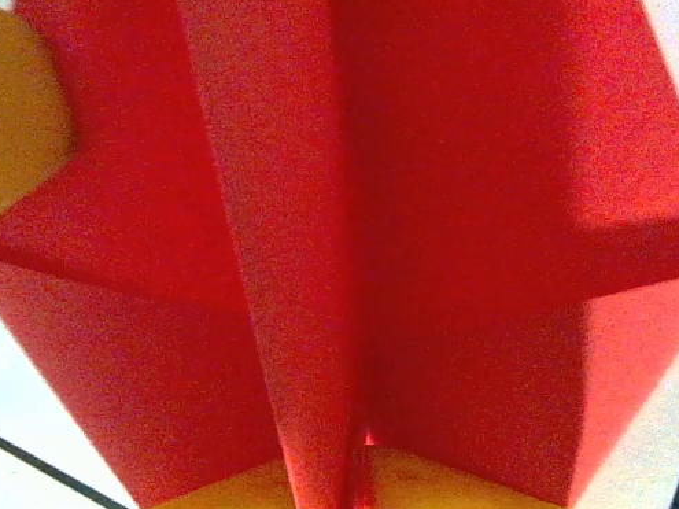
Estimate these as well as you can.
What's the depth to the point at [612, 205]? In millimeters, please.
72 mm
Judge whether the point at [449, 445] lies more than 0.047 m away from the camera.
yes
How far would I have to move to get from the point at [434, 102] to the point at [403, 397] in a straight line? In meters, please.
0.046 m
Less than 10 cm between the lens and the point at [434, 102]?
yes
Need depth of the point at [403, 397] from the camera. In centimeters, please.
8.7 cm
